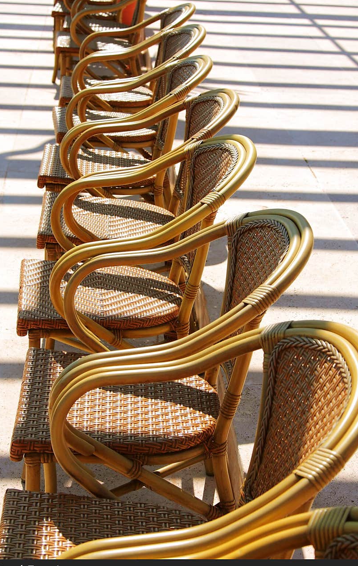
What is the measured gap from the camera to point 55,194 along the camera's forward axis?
2649 millimetres

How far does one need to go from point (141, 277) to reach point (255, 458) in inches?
37.3

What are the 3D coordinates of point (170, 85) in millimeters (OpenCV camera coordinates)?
(-33, -757, 2826)

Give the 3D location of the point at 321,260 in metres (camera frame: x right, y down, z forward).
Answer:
(0.62, -0.10, 3.19)

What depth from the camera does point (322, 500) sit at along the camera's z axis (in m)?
1.98

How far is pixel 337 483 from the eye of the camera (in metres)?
2.04

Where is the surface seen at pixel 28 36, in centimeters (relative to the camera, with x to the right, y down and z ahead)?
(-126, -207, 617)

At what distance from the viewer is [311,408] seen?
115cm

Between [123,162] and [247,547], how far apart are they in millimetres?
2090

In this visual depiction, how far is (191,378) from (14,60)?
4430 mm

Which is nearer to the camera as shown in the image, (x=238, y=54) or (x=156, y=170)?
(x=156, y=170)

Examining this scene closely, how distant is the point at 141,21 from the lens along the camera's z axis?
13.1 ft

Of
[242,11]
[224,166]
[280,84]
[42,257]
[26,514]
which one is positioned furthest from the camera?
[242,11]

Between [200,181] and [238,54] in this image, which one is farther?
[238,54]

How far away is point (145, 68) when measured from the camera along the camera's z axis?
5.36 m

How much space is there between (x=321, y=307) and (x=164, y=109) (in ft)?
3.16

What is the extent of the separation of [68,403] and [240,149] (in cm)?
85

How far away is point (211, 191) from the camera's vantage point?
186 centimetres

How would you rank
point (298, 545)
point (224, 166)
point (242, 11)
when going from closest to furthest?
point (298, 545) < point (224, 166) < point (242, 11)

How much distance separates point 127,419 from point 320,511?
28.4 inches

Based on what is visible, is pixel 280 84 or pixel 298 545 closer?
pixel 298 545

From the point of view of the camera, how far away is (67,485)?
6.65 ft

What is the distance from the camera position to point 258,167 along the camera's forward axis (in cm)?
407
